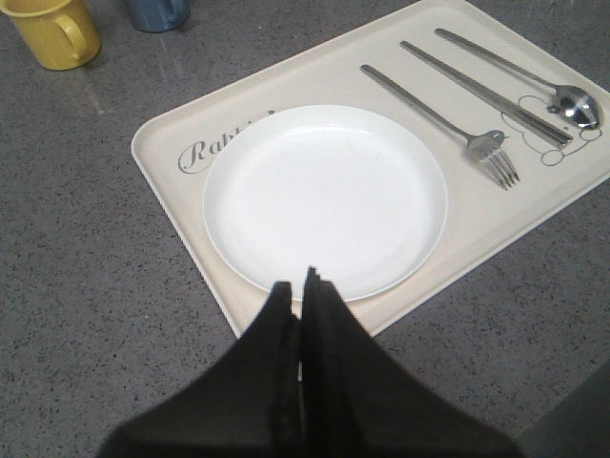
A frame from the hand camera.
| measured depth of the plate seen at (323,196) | 37.1cm |
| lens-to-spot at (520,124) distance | 40.7cm |
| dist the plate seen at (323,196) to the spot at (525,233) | 15.2cm |
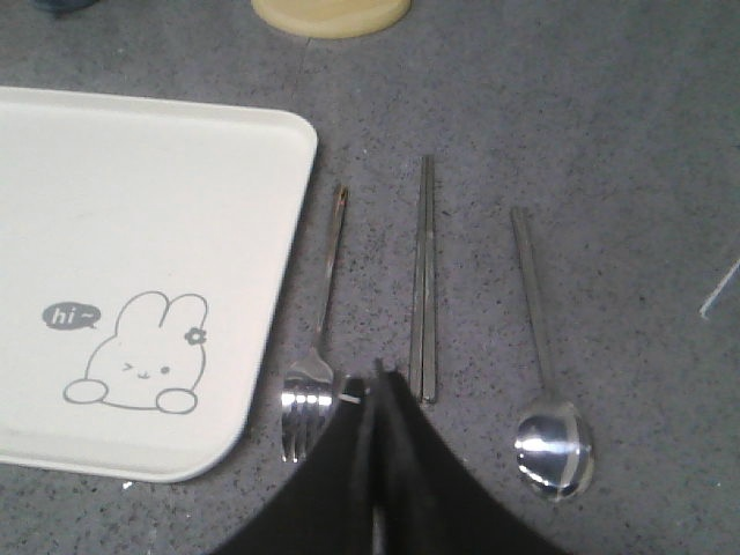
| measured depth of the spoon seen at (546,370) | 29.7cm |
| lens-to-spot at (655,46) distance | 49.3cm |
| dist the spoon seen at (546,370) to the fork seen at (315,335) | 12.3cm |
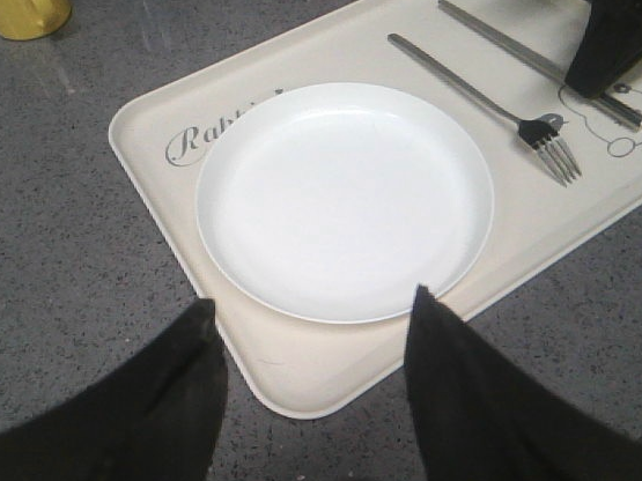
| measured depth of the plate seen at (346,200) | 36.6cm |
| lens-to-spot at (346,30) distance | 45.9cm |
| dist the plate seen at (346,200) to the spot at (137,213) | 13.7cm |
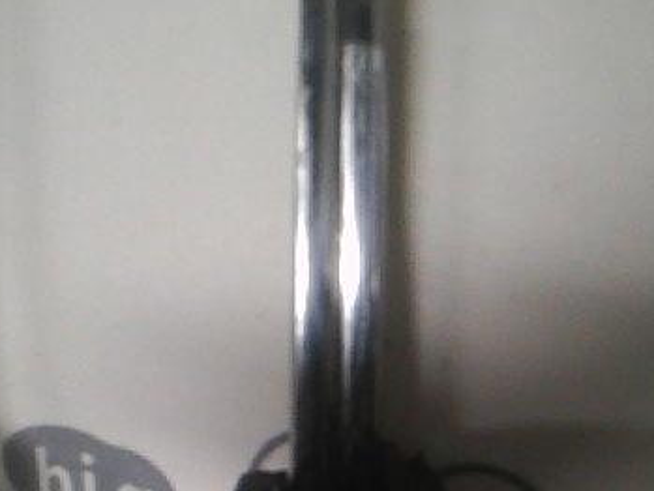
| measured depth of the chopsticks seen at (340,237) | 12.0cm |
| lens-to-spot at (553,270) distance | 11.3cm |
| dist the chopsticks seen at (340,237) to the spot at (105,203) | 3.7cm |
